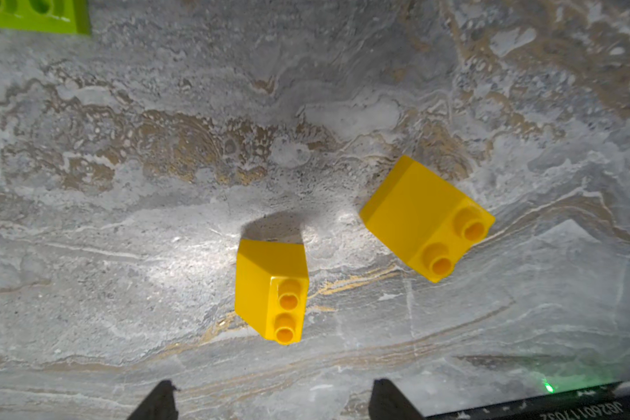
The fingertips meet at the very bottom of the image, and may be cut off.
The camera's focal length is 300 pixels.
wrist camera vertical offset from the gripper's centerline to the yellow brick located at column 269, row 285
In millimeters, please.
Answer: Up: 12 millimeters
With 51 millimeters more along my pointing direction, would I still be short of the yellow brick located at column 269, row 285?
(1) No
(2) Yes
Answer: 1
